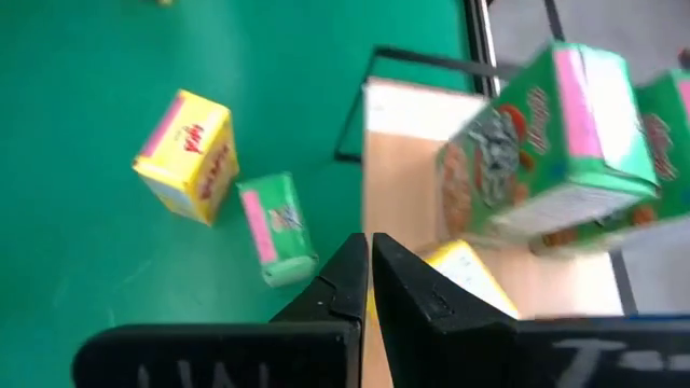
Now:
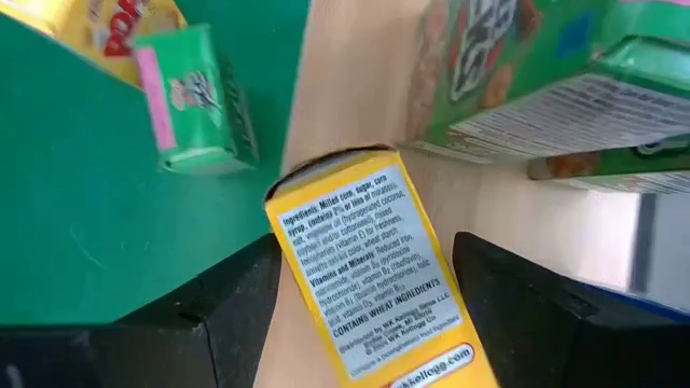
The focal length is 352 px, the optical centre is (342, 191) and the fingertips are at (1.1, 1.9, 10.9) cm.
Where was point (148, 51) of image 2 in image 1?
[251, 192]
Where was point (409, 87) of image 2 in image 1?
[441, 201]
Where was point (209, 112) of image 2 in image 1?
[296, 233]
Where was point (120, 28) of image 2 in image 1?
[211, 179]
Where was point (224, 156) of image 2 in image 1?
[311, 263]
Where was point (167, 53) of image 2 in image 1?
[266, 193]
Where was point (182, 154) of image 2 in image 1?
[280, 264]
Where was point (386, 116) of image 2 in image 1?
[428, 221]
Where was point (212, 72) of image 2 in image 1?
[295, 204]
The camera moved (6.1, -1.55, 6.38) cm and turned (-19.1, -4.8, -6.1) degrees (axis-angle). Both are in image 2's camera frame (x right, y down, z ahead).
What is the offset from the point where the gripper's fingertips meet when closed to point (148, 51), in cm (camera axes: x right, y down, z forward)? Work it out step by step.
In image 1: (251, 192)
Lens distortion: small
With the camera's turn undone = (251, 192) rotated by (19.1, 4.8, 6.1) degrees = (284, 63)
Parallax in x = 284 - 148 = 136 px
Pixels from centre = 284 - 342 = -58 px
Depth = (focal length * move right - pixels from centre * move ahead) / parallax = (352 * 6.1 - (-58) * 6.38) / 136 = (2147.2 - (-370.04)) / 136 = 2517.24 / 136 = 18.5 cm
Right of the camera ≈ -10.4 cm
Down from the camera ≈ -7.5 cm
From the fingertips = (right, down, depth) - fingertips = (-10.4, -7.5, 18.5) - (1.1, 1.9, 10.9) = (-11.5, -9.4, 7.6) cm
Between the fingers? no
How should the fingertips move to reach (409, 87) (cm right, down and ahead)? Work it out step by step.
In image 1: (441, 201)
Lens distortion: small
With the camera's turn undone = (441, 201) rotated by (19.1, 4.8, 6.1) degrees = (484, 92)
Parallax in x = 484 - 409 = 75 px
Pixels from centre = 484 - 342 = 142 px
Depth = (focal length * move right - pixels from centre * move ahead) / parallax = (352 * 6.1 - 142 * 6.38) / 75 = (2147.2 - 905.96) / 75 = 1241.24 / 75 = 16.5 cm
Right of the camera = (x - centre x) * depth / focal length = (409 - 342) * 16.5 / 352 = 3.1 cm
Down from the camera = (y - centre y) * depth / focal length = (87 - 191) * 16.5 / 352 = -4.9 cm
From the fingertips = (right, down, depth) - fingertips = (3.1, -4.9, 16.5) - (1.1, 1.9, 10.9) = (2.0, -6.8, 5.6) cm
Between the fingers? no
